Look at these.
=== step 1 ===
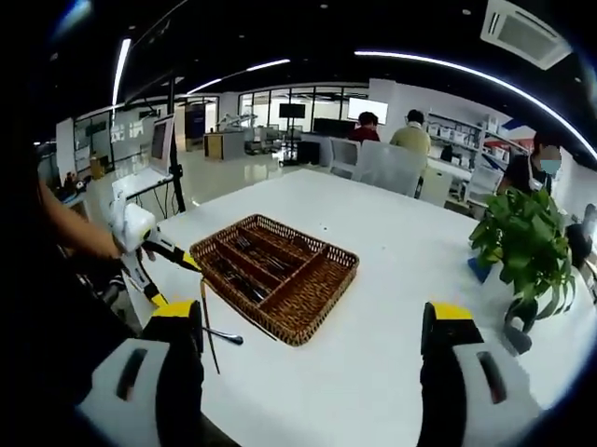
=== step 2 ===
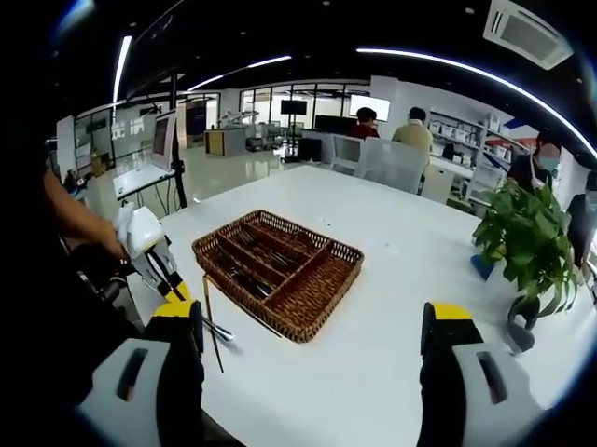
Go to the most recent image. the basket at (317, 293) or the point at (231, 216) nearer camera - The basket at (317, 293)
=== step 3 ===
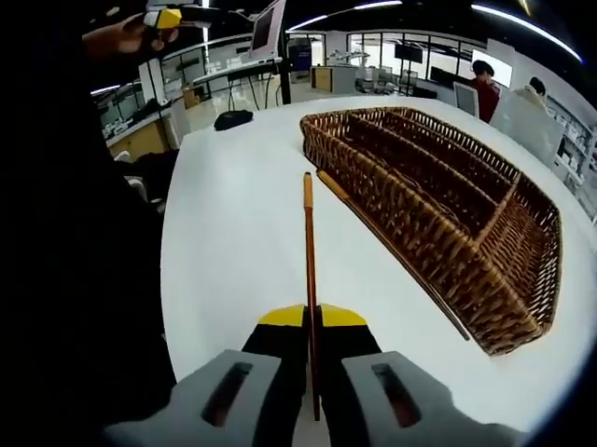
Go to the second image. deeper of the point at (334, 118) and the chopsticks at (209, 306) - The point at (334, 118)
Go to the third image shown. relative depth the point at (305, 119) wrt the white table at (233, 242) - 0.3 ft
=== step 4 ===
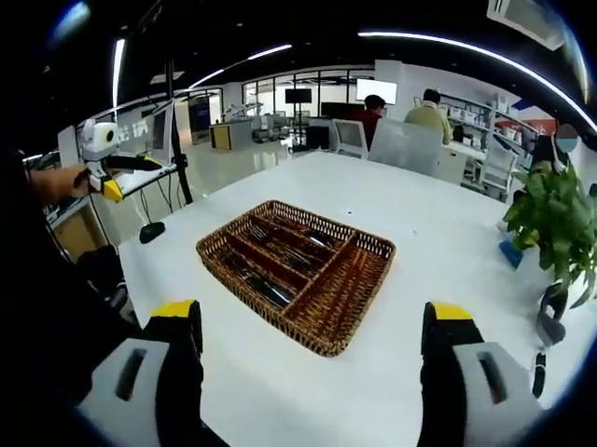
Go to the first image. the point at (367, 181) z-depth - 4.1 ft
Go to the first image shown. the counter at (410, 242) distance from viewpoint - 2.0 ft
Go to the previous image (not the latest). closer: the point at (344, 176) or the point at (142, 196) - The point at (344, 176)
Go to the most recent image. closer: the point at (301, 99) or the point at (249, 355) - The point at (249, 355)
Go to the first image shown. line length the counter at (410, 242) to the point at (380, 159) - 2.5 ft
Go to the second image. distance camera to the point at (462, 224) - 2.3 ft
